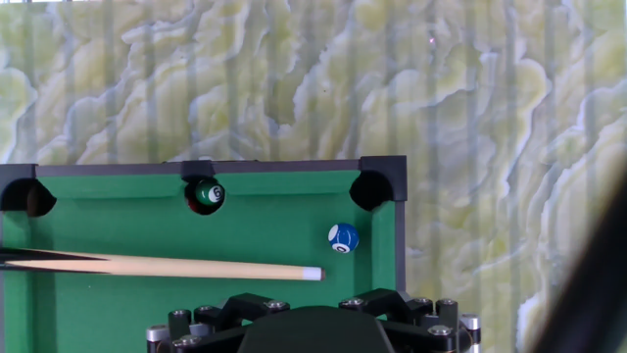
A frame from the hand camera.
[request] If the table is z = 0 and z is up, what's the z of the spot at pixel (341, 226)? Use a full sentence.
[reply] The spot at pixel (341, 226) is 1.9 cm above the table.
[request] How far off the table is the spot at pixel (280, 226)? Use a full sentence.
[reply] Measured up from the table, the spot at pixel (280, 226) is at 0.0 cm.
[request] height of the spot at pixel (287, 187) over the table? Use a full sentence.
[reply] Measured up from the table, the spot at pixel (287, 187) is at 1.8 cm.
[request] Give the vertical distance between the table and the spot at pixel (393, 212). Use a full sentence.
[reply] Relative to the table, the height of the spot at pixel (393, 212) is 1.8 cm.
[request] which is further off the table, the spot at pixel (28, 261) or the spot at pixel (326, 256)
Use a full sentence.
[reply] The one that's higher is the spot at pixel (28, 261).
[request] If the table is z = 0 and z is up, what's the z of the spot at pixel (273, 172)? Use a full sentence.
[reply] Relative to the table, the height of the spot at pixel (273, 172) is 1.9 cm.
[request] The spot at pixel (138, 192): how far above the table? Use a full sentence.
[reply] The spot at pixel (138, 192) is 1.7 cm above the table.
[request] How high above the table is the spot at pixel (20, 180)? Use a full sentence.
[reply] The spot at pixel (20, 180) is 1.7 cm above the table.
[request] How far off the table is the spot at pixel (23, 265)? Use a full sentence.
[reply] The spot at pixel (23, 265) is 3.2 cm above the table.
